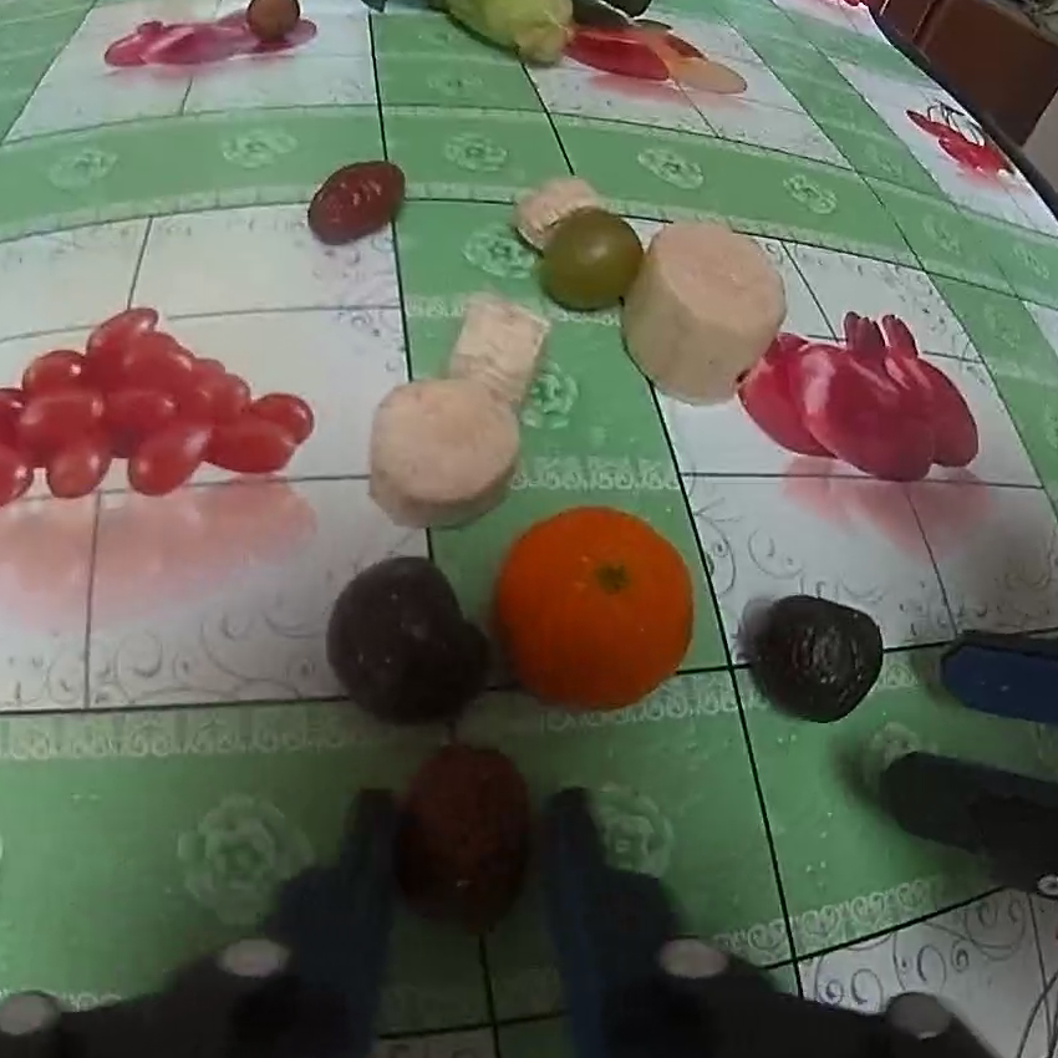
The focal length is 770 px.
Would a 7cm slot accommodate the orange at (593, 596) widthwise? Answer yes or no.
Yes

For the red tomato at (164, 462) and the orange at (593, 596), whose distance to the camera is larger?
The red tomato

